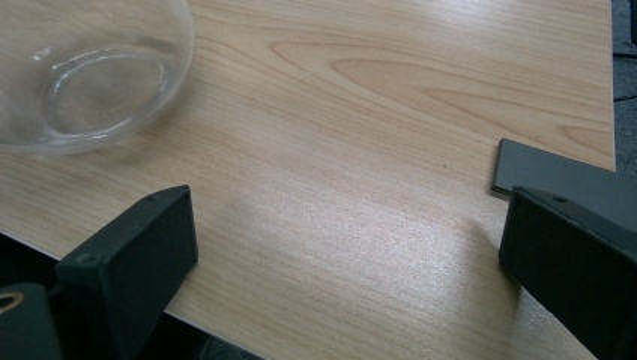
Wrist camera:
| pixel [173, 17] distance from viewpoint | 14.9 centimetres |
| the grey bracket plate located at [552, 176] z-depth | 10.5 centimetres |
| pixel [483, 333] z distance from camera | 8.6 centimetres |
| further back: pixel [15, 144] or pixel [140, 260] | pixel [15, 144] |
